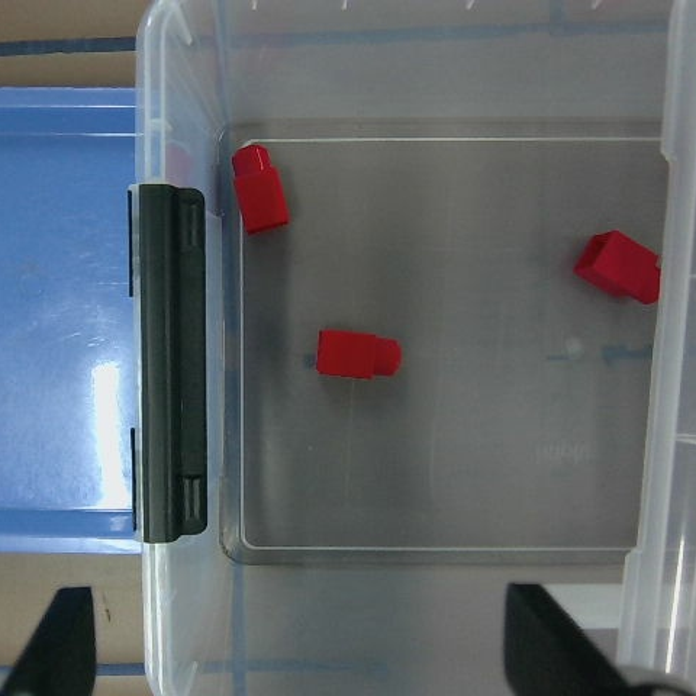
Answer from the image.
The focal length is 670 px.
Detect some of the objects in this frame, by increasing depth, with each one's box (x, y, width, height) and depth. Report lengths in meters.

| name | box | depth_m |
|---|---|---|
| red toy block | [232, 145, 57, 90] | 0.464 |
| red toy block | [574, 231, 86, 73] | 0.467 |
| red toy block | [316, 329, 86, 49] | 0.468 |

